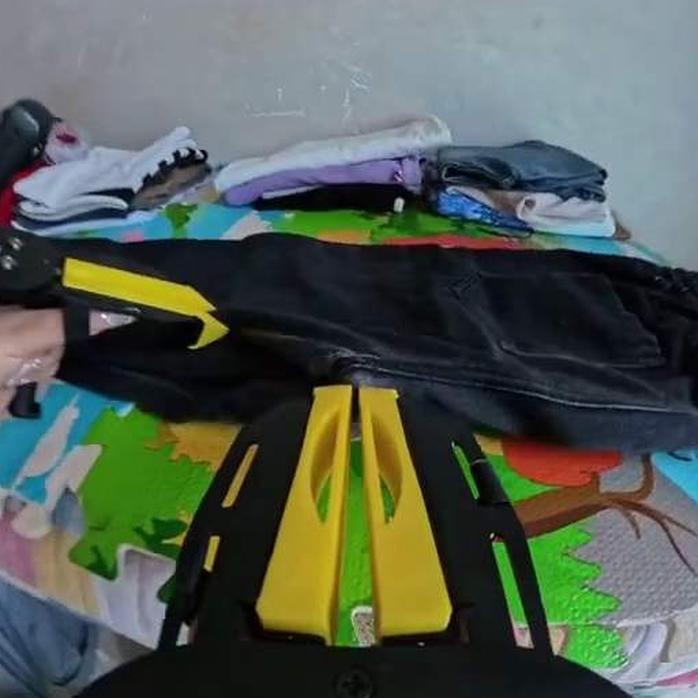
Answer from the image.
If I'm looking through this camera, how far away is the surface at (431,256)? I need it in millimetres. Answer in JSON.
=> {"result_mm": 428}
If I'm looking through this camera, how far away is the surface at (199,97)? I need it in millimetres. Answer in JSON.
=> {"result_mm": 835}
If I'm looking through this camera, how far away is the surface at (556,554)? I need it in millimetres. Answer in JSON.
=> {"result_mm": 189}
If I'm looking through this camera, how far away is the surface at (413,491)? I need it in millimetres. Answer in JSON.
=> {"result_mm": 78}
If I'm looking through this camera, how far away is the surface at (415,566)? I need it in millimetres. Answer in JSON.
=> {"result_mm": 63}
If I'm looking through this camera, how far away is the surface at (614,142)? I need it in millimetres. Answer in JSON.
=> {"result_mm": 764}
